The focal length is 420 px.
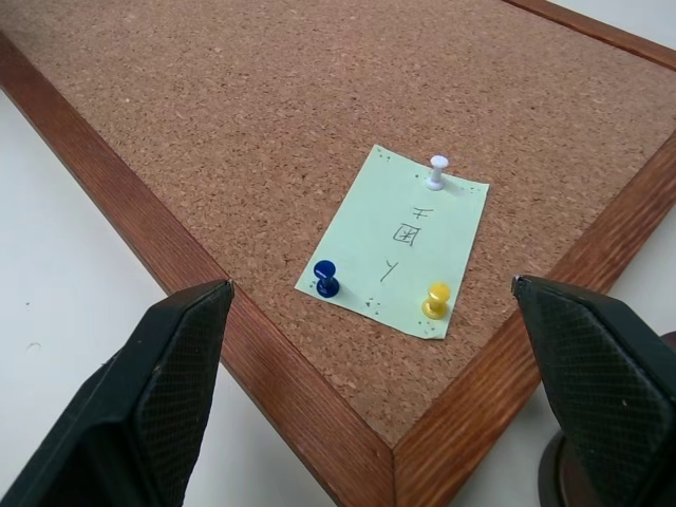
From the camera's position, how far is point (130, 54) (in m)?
0.219

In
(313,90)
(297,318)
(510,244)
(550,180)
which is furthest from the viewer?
(313,90)

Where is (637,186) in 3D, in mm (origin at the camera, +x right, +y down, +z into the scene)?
(126, -28, 170)

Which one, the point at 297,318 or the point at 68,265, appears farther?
the point at 68,265

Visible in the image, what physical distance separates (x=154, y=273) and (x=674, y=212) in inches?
8.35

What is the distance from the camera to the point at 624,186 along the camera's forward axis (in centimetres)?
17.3

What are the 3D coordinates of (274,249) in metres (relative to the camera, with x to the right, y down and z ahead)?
(-0.021, -0.002, 0.148)

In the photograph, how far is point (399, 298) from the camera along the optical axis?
137mm

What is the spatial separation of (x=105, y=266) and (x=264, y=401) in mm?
85

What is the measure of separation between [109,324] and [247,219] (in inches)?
2.35

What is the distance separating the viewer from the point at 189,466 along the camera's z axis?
0.074 metres

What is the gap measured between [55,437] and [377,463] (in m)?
0.077

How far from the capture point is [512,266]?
0.147 metres

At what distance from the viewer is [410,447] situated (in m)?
0.109

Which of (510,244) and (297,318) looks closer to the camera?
(297,318)

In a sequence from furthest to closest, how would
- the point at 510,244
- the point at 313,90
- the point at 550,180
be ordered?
the point at 313,90, the point at 550,180, the point at 510,244

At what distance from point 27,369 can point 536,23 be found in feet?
1.025

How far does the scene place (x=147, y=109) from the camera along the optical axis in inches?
7.56

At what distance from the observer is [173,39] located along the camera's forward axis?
229mm

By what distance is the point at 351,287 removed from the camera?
13.9 centimetres

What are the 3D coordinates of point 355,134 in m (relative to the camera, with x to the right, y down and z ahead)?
(0.010, -0.053, 0.186)
